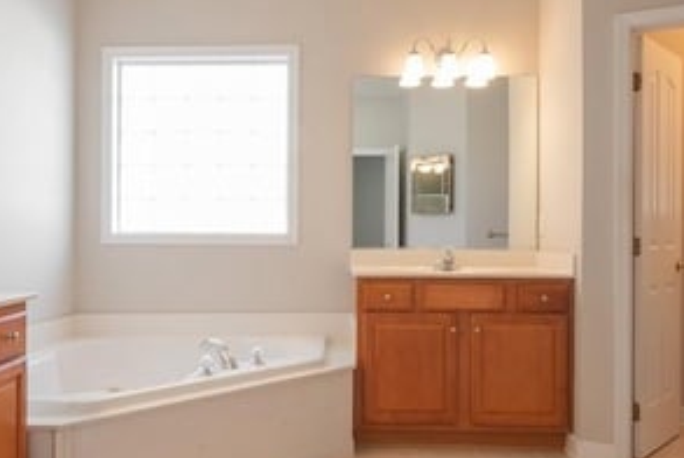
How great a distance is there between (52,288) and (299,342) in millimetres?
1325

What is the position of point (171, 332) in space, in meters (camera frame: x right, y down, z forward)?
(-0.96, 0.58, 3.78)

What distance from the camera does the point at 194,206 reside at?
12.9ft

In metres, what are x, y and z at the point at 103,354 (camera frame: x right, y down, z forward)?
(-1.25, 0.66, 3.52)

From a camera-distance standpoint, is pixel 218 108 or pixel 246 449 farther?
pixel 218 108

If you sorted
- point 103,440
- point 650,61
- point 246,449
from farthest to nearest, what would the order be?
point 650,61 → point 246,449 → point 103,440

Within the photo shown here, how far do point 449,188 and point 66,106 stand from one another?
2.16 m

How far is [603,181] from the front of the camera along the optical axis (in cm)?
318

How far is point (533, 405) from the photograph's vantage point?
3.29 meters

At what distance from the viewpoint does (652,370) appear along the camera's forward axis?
3.33m

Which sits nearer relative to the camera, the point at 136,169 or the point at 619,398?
the point at 619,398

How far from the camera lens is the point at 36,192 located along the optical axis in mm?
3267

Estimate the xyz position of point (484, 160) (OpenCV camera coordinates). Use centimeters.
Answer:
(79, -39, 392)

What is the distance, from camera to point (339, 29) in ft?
12.7

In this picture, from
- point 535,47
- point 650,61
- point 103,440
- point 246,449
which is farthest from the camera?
point 535,47

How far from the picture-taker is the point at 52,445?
6.98ft

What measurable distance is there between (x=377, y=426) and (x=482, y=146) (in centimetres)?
166

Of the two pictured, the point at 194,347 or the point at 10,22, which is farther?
the point at 194,347

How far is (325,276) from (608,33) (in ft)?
6.12

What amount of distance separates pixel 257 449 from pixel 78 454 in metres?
0.82

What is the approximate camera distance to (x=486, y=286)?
3.31 metres

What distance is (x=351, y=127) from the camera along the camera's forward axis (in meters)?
3.87

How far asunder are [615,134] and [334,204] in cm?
148
